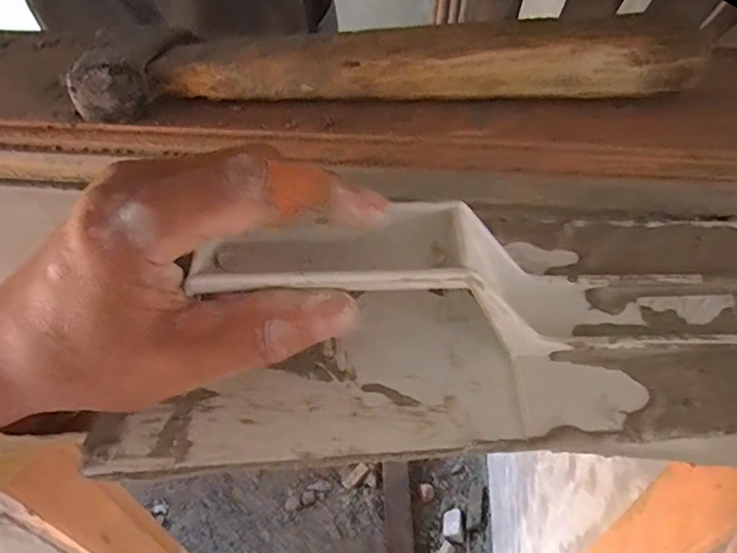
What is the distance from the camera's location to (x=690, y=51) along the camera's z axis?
0.227 metres

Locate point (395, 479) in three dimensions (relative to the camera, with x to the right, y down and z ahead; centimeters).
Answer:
(12.1, 90.8, 249.4)

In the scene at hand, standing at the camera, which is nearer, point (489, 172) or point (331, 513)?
point (489, 172)

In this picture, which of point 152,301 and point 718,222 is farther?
point 718,222

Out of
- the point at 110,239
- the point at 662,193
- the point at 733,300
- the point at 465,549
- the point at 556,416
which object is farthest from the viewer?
the point at 465,549

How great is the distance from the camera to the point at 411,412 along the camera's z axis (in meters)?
0.198

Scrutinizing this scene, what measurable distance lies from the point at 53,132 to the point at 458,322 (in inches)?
8.13

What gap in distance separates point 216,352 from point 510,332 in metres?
0.097

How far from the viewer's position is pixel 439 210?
0.184 m

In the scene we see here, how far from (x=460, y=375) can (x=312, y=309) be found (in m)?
0.067

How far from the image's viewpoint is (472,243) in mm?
196

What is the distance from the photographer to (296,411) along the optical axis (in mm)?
199

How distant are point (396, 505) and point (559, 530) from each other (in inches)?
47.90

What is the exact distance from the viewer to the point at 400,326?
217mm

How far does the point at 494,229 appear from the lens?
242 millimetres

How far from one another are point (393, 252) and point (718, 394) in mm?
127

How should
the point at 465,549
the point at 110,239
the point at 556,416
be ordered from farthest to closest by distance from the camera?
1. the point at 465,549
2. the point at 556,416
3. the point at 110,239

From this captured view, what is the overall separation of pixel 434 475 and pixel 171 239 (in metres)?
2.495

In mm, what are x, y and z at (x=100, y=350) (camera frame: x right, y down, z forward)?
(-77, 21, 161)

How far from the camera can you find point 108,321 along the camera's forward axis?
159mm

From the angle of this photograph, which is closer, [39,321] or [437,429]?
[39,321]

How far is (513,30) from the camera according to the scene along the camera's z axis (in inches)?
9.39

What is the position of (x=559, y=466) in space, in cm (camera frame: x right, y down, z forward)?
(45.6, 45.3, 133.1)
